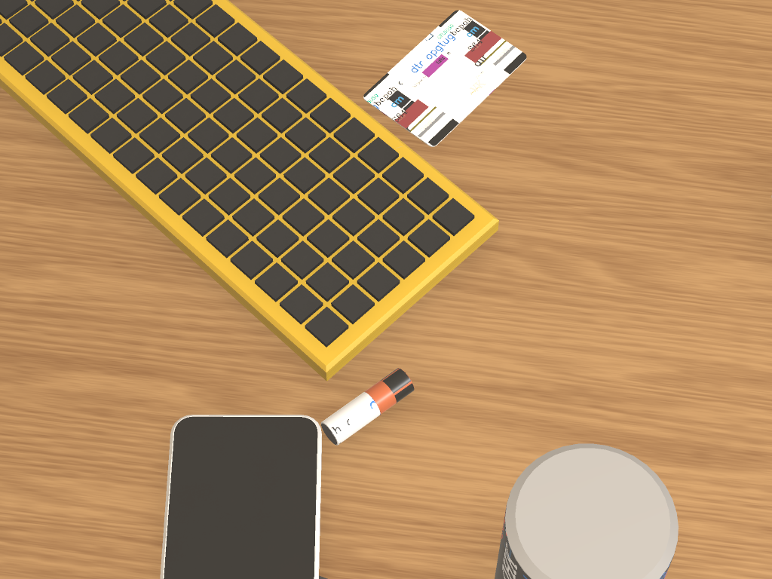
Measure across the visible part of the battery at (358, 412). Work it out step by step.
True span ≈ 5.2 cm
Edge pixels: (326, 435), (408, 377)
Apparent span = √((408 − 326)² + (435 − 377)²) = 100 px
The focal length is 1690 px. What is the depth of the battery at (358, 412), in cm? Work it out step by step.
Distance from the camera = focal length × true span ÷ apparent span = 1690 × 5.2 ÷ 100 = 87.9 cm
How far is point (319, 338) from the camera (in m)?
0.869
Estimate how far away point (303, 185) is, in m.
0.916
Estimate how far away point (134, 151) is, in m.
0.927
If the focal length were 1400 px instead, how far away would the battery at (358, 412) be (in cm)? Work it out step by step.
Distance from the camera = focal length × true span ÷ apparent span = 1400 × 5.2 ÷ 100 = 72.8 cm
